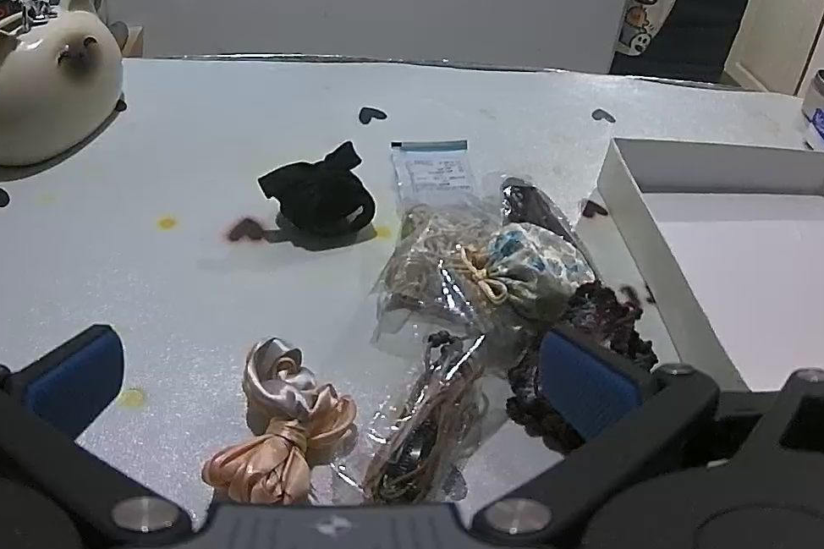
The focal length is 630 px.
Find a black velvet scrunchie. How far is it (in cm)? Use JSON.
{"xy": [325, 202], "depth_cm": 45.4}
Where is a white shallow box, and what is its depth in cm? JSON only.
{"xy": [757, 252], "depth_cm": 46.7}
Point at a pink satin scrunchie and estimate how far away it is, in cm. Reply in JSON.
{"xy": [306, 416], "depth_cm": 31.1}
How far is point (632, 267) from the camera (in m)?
0.453
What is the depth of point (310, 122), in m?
0.589
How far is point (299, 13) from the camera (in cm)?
128.5
